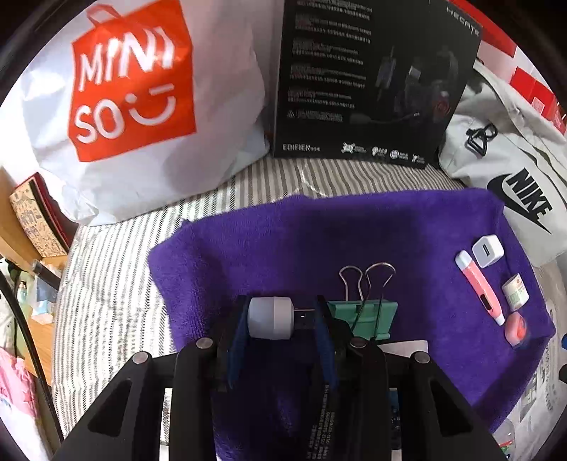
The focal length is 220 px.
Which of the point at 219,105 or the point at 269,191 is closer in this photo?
the point at 219,105

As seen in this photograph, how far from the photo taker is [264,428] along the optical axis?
8.7 cm

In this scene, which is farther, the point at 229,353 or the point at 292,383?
the point at 292,383

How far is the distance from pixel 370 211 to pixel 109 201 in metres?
0.200

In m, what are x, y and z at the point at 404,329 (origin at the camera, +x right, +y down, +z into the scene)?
(0.085, 0.057, 0.124)

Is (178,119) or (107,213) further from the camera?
(107,213)

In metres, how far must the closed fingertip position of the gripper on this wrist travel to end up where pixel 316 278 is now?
0.029

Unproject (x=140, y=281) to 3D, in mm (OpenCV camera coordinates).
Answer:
(-106, 26, 140)

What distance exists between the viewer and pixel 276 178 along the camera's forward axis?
20.1cm

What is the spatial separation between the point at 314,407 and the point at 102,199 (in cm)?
20.4

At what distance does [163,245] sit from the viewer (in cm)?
11.8

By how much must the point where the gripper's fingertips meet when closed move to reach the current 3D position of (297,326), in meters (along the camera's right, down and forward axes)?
(0.009, 0.005, -0.027)

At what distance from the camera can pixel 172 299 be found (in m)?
0.104

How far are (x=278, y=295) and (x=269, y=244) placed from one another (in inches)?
1.25

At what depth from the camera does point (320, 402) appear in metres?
0.092

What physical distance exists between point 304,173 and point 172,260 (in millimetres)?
151

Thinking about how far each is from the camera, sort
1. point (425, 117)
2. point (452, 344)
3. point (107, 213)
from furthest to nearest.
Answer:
point (425, 117) → point (107, 213) → point (452, 344)

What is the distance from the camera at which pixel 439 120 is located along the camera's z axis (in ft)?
0.549

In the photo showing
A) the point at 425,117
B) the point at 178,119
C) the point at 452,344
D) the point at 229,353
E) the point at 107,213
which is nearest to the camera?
the point at 229,353

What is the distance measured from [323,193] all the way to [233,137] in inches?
3.73

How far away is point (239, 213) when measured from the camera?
0.129 meters

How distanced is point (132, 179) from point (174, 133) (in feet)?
0.161

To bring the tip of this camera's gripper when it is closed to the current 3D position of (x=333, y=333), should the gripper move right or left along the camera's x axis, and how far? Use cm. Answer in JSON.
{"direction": "right", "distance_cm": 2.2}

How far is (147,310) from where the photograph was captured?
0.423ft

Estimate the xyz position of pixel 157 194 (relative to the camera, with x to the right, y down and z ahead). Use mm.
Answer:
(-94, -40, 145)

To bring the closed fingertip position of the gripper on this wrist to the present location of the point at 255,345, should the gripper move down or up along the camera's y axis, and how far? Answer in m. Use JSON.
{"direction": "down", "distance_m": 0.022}

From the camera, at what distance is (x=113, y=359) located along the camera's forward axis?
0.106 m
